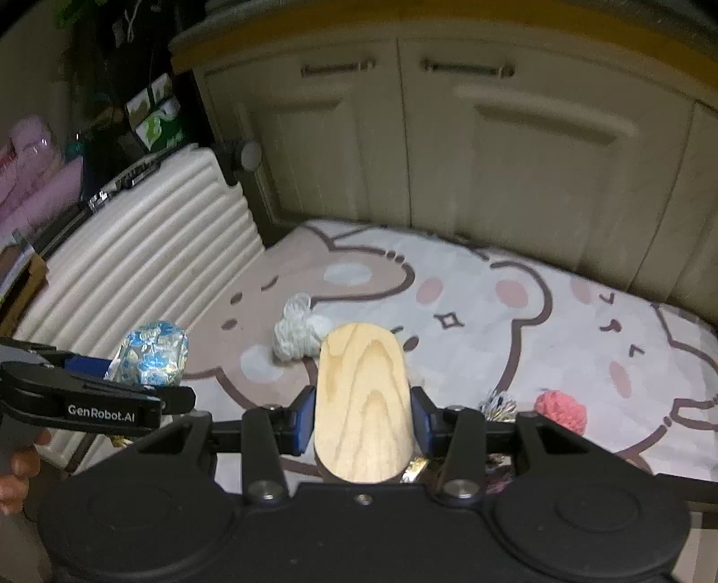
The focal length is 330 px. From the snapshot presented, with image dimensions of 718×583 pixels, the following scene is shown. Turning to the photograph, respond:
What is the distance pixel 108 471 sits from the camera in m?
0.048

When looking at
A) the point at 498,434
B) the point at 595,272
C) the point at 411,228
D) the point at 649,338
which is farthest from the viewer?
the point at 411,228

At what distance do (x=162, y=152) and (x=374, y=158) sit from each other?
34.6 cm

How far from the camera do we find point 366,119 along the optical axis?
1.282 ft

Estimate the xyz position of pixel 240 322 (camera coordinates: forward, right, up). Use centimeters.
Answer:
(41.2, -16.2, -1.5)

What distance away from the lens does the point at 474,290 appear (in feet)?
1.299

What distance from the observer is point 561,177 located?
32.5 centimetres

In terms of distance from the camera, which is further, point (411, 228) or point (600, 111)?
point (411, 228)

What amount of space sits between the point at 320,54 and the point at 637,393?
557 millimetres

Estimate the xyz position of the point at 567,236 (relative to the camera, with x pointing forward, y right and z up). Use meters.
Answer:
(0.374, 0.265, 0.098)

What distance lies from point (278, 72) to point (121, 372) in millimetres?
432

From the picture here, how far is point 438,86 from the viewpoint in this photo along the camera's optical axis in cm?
31.6

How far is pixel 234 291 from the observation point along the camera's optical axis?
463mm

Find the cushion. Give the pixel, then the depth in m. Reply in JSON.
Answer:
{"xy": [153, 352], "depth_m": 0.181}

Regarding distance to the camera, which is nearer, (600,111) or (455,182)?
(600,111)

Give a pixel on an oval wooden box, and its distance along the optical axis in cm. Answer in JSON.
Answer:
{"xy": [361, 399], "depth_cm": 12.6}

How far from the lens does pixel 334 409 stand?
0.122 m

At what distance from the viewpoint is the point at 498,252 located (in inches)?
16.98

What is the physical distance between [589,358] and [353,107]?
0.426 meters

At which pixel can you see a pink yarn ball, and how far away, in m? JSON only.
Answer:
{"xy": [561, 408], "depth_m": 0.230}
